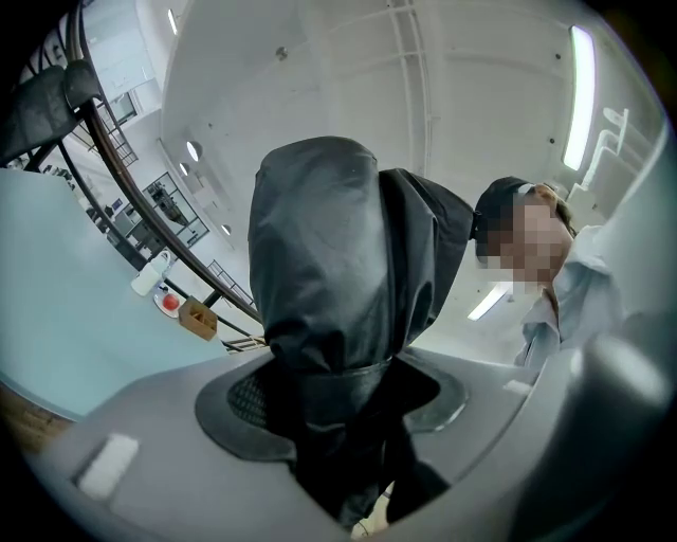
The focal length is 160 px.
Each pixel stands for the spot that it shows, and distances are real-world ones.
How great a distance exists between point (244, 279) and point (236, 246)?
205.4 centimetres

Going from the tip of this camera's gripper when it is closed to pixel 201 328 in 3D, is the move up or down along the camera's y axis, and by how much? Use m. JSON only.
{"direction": "down", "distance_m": 0.271}

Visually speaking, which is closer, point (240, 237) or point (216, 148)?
point (216, 148)

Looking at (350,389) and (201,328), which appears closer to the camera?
(350,389)

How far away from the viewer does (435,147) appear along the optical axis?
1507mm

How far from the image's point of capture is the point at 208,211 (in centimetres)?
526.7

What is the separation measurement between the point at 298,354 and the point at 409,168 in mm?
2619

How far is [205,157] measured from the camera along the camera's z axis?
4221 mm

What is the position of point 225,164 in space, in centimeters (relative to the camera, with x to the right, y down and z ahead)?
(-374.5, -346.5, 426.6)

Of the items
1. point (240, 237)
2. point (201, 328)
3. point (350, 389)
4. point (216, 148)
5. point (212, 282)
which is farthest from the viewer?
point (240, 237)

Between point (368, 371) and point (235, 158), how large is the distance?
588.9 centimetres

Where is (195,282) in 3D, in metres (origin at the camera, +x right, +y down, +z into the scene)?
(-5.647, 0.646, 5.189)

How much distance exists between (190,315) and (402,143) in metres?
2.780

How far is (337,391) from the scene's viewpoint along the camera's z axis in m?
0.072

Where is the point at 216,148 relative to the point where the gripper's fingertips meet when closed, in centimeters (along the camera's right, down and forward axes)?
(-391.0, -389.6, 366.6)

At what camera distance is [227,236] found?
647.3cm

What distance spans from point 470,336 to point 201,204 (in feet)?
31.541

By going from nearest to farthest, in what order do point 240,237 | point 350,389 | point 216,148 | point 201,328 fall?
point 350,389 → point 201,328 → point 216,148 → point 240,237

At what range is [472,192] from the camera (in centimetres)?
160.0

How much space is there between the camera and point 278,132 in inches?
107.49

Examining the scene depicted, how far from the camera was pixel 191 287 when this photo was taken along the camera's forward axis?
5.032 m

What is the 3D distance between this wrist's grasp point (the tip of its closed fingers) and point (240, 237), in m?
7.773

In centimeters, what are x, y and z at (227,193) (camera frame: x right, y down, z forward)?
(-437.2, -296.3, 543.9)

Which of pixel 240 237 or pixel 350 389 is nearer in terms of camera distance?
pixel 350 389

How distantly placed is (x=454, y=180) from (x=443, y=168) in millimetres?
209

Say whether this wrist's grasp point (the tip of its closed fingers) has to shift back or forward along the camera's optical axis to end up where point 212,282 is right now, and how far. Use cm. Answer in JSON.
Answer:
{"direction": "forward", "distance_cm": 85.2}

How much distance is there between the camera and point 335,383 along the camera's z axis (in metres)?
0.072
